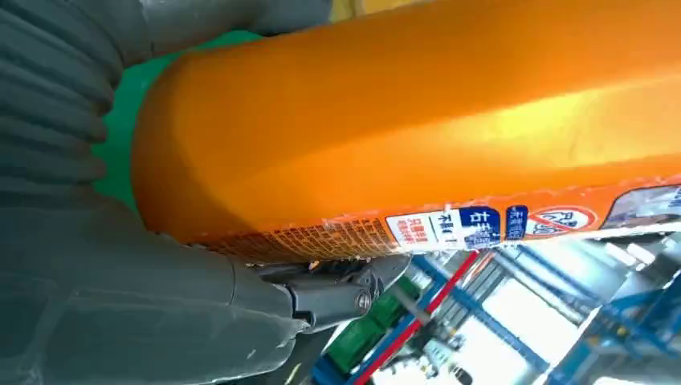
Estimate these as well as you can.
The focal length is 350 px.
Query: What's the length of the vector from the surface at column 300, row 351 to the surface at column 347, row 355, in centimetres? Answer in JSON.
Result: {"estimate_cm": 195.2}
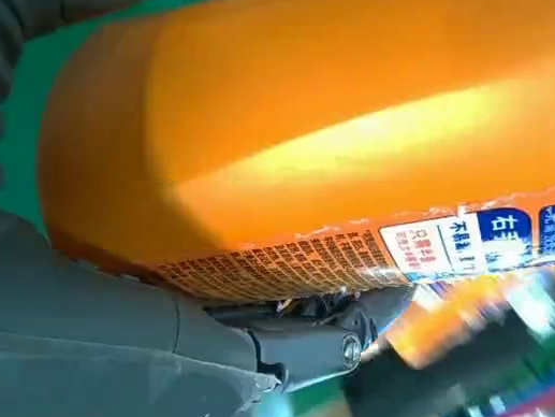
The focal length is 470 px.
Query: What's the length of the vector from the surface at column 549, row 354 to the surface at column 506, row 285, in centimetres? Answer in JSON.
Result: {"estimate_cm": 211.5}
